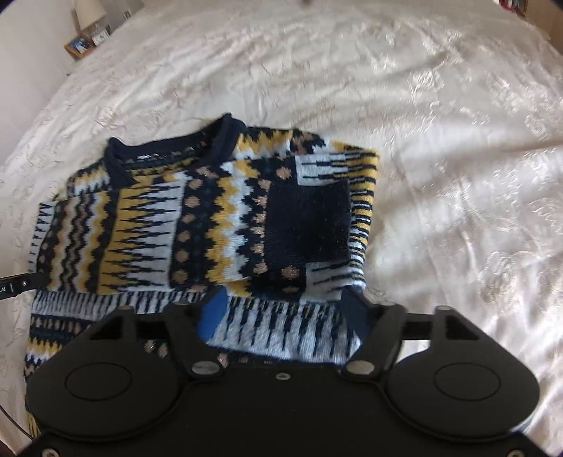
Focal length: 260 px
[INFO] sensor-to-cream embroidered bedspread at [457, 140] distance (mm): 214
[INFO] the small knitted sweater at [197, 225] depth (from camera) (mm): 204
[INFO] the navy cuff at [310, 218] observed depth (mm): 194
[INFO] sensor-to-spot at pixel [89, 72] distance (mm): 527
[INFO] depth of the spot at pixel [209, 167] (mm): 229
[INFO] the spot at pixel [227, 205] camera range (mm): 208
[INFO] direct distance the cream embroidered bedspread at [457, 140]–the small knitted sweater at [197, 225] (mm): 262
